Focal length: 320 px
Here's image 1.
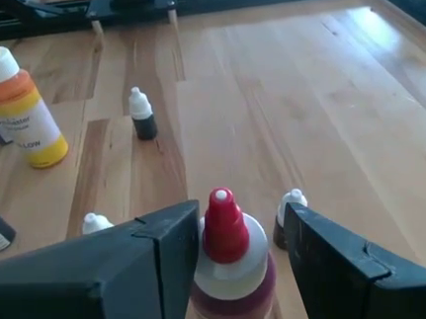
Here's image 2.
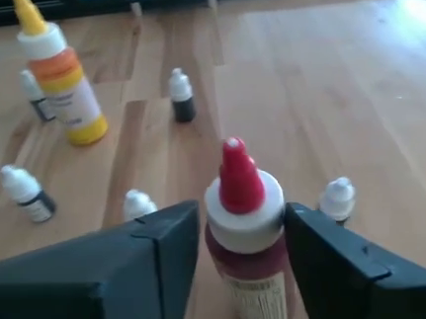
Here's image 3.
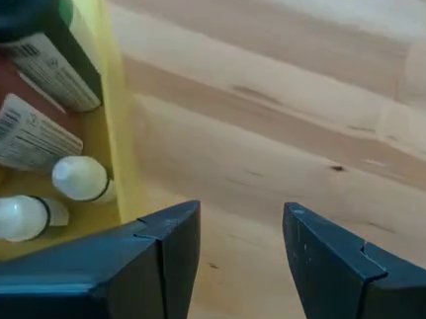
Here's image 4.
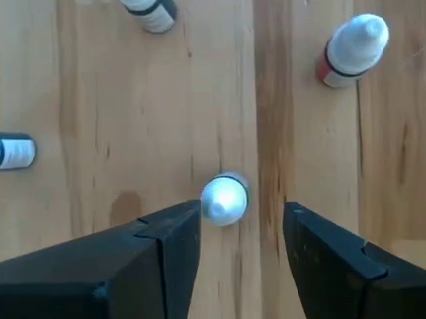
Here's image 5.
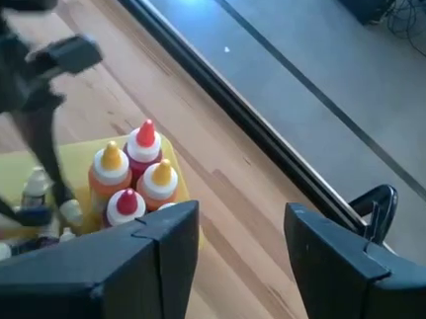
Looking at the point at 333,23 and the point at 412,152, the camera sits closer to the point at 412,152.
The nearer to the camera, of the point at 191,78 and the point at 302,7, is the point at 191,78.
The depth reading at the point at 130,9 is 19.1 inches.
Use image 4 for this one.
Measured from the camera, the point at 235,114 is 5.9 inches away.
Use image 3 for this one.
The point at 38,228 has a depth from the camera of 5.4 inches.
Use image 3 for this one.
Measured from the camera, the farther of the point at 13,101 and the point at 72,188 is the point at 72,188.
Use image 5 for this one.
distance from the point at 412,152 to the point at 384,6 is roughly 47.5 inches
